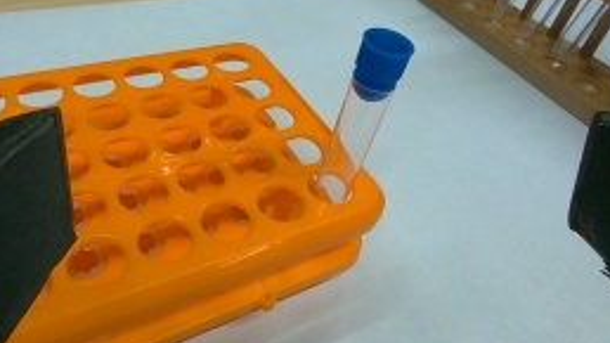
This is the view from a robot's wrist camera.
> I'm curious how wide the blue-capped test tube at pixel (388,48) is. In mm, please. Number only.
13
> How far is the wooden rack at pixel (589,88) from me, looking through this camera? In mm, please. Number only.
368
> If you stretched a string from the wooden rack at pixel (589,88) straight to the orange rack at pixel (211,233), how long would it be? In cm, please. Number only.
32.0
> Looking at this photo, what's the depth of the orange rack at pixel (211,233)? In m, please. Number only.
0.179
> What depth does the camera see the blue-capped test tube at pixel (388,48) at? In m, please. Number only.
0.156
